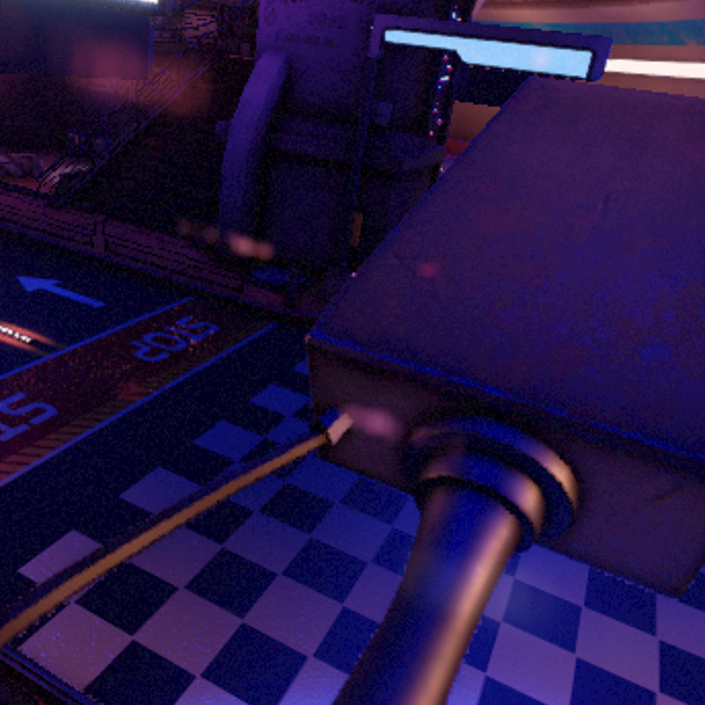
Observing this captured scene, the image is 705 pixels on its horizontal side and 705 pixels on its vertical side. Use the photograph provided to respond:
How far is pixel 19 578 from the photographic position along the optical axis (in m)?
7.86

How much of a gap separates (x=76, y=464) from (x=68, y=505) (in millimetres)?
998

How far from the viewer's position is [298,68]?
61.1ft

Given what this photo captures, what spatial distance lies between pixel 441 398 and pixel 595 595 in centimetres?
996

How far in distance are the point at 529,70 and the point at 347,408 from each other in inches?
617

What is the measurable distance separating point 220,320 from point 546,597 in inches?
390

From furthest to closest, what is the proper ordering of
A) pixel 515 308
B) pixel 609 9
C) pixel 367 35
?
pixel 609 9 → pixel 367 35 → pixel 515 308

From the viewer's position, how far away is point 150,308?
52.8 feet

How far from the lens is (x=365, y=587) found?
882cm

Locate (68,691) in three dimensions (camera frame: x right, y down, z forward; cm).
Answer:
(-226, 267, 515)

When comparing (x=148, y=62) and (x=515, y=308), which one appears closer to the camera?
(x=515, y=308)

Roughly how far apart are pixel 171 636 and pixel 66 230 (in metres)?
16.3

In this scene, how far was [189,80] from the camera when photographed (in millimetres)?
27265

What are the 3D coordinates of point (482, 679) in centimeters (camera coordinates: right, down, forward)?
(145, 373, 786)

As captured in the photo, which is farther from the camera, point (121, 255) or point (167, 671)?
point (121, 255)

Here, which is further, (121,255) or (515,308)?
(121,255)

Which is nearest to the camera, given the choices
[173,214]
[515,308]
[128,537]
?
[128,537]

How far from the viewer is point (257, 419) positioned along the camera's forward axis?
479 inches

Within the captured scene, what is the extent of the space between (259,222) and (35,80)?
21.6 metres

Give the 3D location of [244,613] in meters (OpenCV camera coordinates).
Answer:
(-1.34, 3.16, 8.05)

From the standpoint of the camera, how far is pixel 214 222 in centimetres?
2130

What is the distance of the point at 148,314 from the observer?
619 inches

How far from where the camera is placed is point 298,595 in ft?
27.8
